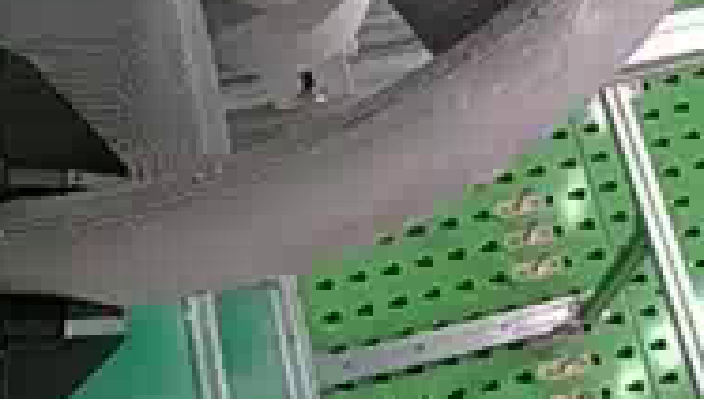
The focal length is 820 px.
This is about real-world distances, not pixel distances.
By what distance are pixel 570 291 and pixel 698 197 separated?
24.9cm

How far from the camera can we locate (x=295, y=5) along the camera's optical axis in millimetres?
288

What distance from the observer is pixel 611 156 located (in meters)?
1.23

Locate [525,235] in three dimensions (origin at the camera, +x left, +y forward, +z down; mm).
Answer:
(-261, 1198, 54)

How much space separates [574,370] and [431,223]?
303 millimetres

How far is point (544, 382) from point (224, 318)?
489 millimetres

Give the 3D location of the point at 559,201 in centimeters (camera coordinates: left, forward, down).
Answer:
(-31.6, 121.0, 0.3)

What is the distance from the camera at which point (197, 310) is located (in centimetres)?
74.7

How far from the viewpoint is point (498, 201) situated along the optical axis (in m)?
1.22

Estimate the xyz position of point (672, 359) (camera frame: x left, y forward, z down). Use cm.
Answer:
(-45.8, 110.6, 22.9)

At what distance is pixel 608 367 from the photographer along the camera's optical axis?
1.12 metres

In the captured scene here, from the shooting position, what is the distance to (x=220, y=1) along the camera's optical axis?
0.950 feet

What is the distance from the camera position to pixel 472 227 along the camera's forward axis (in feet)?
3.98

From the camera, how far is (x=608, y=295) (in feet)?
3.10

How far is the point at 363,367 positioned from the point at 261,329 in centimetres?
16.2

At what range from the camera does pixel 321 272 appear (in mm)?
1216

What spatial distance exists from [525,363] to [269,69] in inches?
35.96
